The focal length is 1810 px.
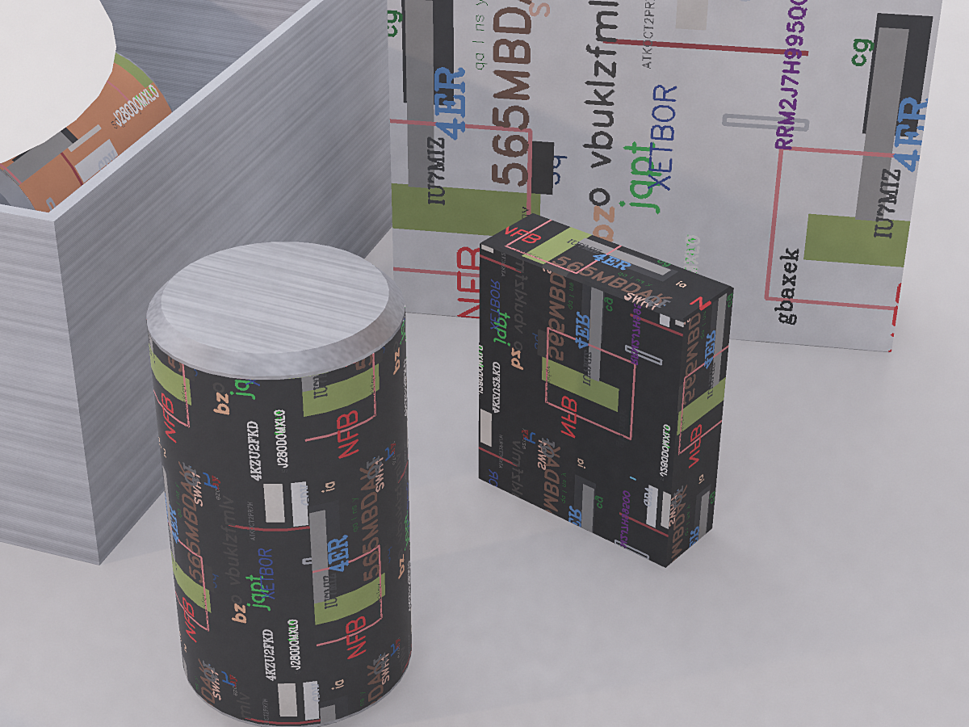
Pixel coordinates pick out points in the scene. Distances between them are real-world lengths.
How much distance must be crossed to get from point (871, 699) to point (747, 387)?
16.6 centimetres

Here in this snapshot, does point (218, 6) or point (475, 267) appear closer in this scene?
point (475, 267)

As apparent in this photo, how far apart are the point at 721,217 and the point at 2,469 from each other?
0.268 metres

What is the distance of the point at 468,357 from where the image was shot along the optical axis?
67.0cm

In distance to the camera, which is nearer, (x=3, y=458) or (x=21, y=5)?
(x=3, y=458)

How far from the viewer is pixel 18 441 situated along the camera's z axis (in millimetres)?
548

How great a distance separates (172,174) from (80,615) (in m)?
0.138

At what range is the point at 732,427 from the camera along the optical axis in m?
0.631

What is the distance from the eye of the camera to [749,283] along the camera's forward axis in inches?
26.30

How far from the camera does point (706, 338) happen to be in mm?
531

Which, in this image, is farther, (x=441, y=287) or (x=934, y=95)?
(x=934, y=95)

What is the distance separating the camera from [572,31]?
24.69 inches

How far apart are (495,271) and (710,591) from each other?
0.118 m

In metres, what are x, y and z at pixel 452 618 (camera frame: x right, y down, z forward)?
(-0.010, 0.076, 0.543)

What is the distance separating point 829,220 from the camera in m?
0.650

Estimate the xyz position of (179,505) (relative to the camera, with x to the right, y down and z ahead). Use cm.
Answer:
(-7.9, 3.7, 47.1)

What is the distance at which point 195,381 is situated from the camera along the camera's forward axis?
0.443 m

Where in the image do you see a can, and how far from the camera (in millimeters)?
[286,479], 452 millimeters
